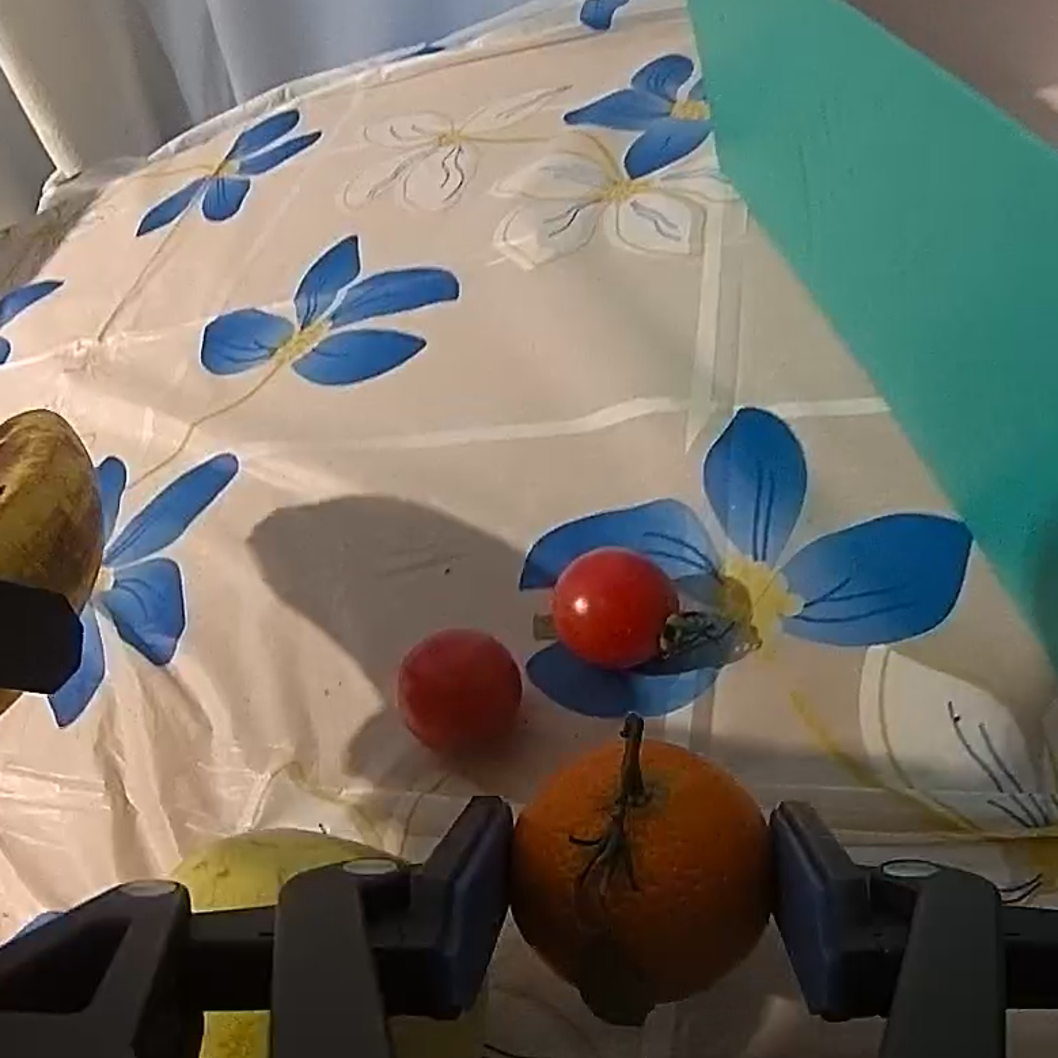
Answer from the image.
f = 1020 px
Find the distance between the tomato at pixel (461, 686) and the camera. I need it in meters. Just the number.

0.21

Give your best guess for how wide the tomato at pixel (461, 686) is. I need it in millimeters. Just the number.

27

